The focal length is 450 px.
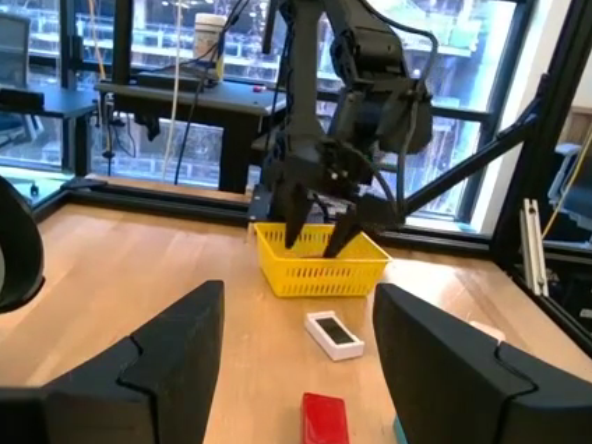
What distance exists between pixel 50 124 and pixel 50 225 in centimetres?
299.5

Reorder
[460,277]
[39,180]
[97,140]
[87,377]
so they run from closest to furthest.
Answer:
1. [87,377]
2. [460,277]
3. [97,140]
4. [39,180]

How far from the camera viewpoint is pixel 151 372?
0.061 metres

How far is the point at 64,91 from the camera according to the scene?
2.209m

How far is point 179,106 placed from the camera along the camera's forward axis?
1092 millimetres

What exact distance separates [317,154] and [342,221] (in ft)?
0.278

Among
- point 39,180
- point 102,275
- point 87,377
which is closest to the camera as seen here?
point 87,377

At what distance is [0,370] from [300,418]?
25.0 centimetres

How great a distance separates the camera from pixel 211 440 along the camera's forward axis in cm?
32.9

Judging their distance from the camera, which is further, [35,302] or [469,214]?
[469,214]

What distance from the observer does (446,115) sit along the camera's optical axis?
3.549 meters

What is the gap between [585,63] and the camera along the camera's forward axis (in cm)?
67.0

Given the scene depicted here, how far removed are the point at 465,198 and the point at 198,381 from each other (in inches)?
144.47

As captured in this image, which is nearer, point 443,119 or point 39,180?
point 39,180

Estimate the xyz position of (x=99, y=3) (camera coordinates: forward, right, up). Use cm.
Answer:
(309.7, -140.3, 156.3)

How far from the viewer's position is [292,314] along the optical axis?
20.32 inches

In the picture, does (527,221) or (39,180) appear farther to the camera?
(39,180)

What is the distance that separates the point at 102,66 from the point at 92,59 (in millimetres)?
233

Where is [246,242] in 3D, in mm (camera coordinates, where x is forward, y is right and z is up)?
(685, -77, -31)

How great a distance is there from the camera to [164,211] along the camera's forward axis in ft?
2.407

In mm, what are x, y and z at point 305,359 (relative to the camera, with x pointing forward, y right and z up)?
(442, 8, -134)

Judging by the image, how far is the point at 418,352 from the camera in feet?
0.277

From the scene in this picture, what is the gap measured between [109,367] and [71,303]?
17.84 inches
